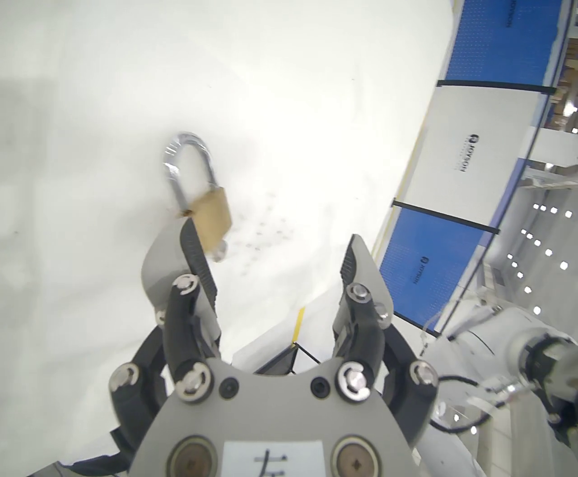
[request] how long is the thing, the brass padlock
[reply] Probably 10.1 centimetres.
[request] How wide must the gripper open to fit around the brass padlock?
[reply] Around 3.4 centimetres across.
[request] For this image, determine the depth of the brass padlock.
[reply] Roughly 15.7 centimetres.
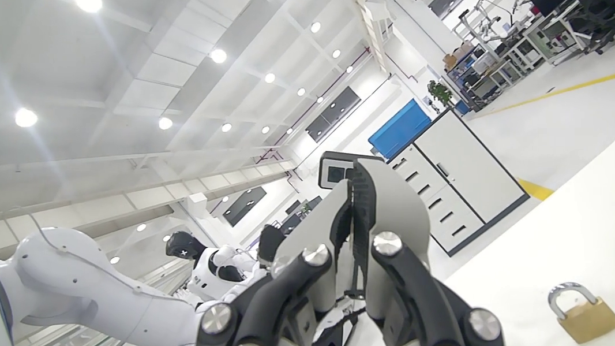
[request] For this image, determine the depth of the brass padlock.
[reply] Roughly 24.3 centimetres.
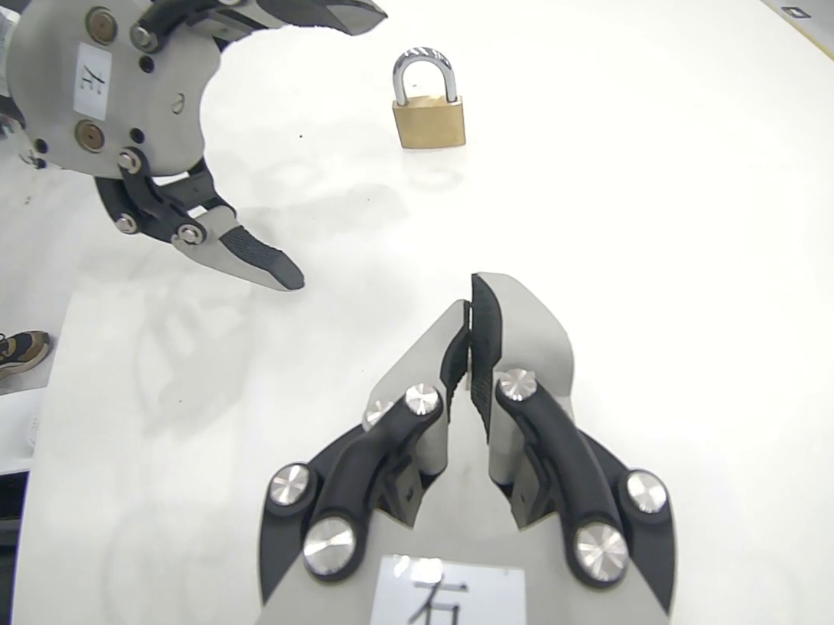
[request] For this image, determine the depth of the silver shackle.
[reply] Roughly 20.2 centimetres.
